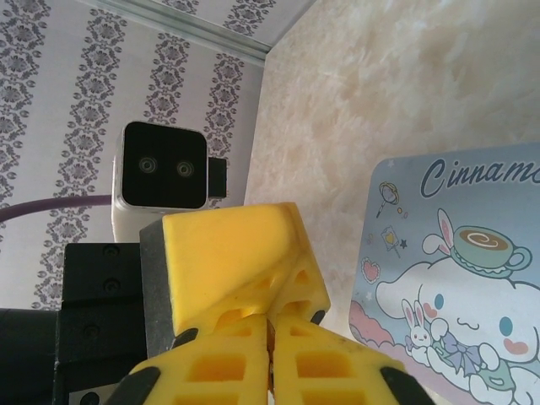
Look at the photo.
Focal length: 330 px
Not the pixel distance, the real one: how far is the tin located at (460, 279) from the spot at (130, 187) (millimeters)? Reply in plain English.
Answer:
Straight line: 169 mm.
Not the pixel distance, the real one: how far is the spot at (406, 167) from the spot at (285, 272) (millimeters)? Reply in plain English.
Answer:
Straight line: 158 mm.
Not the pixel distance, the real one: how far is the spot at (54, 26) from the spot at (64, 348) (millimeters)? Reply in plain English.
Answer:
Straight line: 753 mm.
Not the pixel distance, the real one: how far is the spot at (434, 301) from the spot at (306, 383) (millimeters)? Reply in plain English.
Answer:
Straight line: 148 mm.
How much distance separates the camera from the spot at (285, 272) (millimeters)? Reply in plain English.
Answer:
Somewhere near 86 mm.
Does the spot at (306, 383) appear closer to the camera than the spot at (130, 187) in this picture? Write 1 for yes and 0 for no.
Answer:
1
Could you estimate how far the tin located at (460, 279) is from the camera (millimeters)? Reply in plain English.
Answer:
168 mm.
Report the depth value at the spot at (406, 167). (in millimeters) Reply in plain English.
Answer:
It's about 213 mm away.
